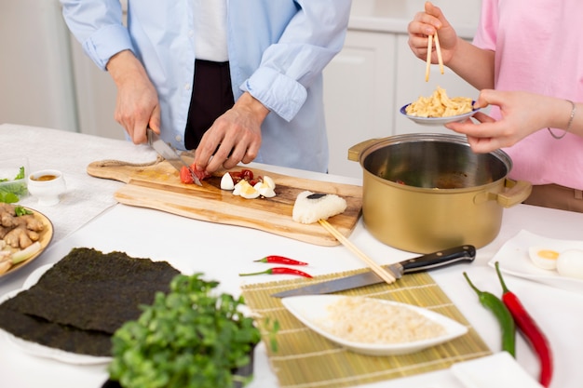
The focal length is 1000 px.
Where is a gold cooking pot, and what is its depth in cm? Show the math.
Location: (434, 191)
Edge pixels: (363, 183), (525, 198)
Apparent size = √((525 − 363)² + (198 − 183)²) = 163 px
Actual size ≈ 21.6 cm
Depth = focal length × actual size / apparent size = 1000 × 21.6 / 163 = 132.5 cm
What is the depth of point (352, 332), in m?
1.117
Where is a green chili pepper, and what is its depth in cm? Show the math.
Location: (499, 315)
Edge pixels: (465, 273), (515, 355)
Apparent size = √((515 − 465)² + (355 − 273)²) = 96 px
Actual size ≈ 11.3 cm
Depth = focal length × actual size / apparent size = 1000 × 11.3 / 96 = 117.7 cm
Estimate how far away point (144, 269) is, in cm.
124.0
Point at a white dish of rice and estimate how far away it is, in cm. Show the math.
Location: (372, 323)
Edge pixels: (283, 304), (466, 332)
Apparent size = √((466 − 283)² + (332 − 304)²) = 185 px
Actual size ≈ 20.8 cm
Depth = focal length × actual size / apparent size = 1000 × 20.8 / 185 = 112.4 cm
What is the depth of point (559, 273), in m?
1.244
